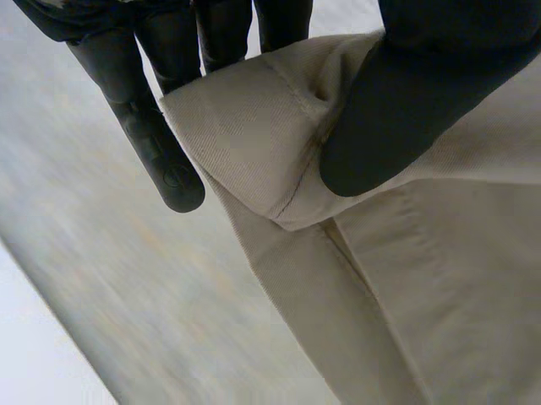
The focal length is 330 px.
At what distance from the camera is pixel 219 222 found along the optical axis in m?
0.61

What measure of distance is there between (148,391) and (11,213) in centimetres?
42.8

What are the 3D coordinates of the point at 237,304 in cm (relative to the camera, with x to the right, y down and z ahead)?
(-5.9, 17.2, 57.7)

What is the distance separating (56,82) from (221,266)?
0.49 m

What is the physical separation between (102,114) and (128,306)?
369mm

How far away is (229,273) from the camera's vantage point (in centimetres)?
58.9

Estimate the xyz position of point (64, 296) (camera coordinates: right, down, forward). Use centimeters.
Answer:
(-38.3, 17.0, 61.0)

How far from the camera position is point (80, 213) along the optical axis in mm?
625

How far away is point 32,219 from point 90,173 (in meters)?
0.14

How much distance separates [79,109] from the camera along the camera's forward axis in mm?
642

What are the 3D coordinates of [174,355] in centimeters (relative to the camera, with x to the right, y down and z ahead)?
(-16.8, 26.2, 57.3)

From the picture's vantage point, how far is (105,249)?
615mm

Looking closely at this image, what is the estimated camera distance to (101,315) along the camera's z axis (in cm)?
60.0

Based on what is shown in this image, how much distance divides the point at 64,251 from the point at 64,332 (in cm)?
14.7

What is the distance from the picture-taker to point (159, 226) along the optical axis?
2.026 ft

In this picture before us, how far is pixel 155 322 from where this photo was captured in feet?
1.93

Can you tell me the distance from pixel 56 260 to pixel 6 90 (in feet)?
1.16

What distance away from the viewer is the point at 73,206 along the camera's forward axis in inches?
24.64
